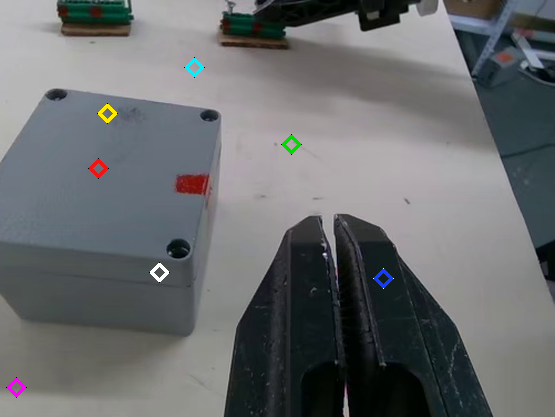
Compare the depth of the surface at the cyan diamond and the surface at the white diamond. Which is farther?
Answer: the surface at the cyan diamond
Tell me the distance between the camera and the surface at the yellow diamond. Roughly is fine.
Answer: 17 cm
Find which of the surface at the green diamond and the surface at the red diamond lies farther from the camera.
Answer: the surface at the green diamond
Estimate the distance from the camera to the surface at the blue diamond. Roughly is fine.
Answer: 7 cm
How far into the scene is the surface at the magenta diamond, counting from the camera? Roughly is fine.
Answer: 16 cm
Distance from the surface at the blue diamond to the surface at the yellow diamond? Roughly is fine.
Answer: 14 cm
